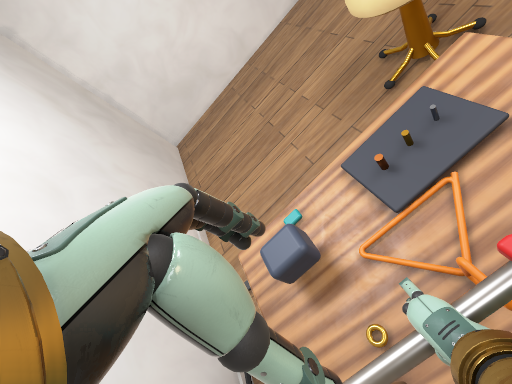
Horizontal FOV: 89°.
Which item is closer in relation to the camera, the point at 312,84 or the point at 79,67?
the point at 312,84

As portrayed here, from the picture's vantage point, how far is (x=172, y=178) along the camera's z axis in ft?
9.323

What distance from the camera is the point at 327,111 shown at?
2.076 m

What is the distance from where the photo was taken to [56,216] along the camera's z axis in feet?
4.595

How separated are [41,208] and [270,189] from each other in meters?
1.447

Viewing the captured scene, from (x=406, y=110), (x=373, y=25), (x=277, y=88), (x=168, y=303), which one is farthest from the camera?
(x=277, y=88)

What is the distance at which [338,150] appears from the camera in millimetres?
1833

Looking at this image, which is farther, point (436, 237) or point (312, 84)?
point (312, 84)

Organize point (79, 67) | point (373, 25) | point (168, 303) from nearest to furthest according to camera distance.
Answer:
point (168, 303)
point (373, 25)
point (79, 67)

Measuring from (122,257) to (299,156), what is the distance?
2054 mm

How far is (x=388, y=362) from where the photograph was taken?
28.6cm

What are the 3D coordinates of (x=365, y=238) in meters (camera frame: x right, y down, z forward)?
(0.271, 0.115, 0.649)

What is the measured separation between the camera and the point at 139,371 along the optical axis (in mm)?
1119

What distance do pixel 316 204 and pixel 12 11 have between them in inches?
136.01

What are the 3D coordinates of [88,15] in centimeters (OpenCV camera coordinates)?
(-170.7, -179.9, 267.1)

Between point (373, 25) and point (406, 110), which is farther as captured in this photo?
point (373, 25)

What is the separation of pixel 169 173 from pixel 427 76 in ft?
8.481

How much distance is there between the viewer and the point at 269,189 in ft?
6.956

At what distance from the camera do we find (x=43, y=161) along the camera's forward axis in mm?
1634

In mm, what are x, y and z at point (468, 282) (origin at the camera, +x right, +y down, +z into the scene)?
(396, 169, 489)

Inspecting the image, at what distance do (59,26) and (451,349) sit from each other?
3.701 m

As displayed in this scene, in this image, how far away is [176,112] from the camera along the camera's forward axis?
11.610ft

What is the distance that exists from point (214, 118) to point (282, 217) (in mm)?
2802
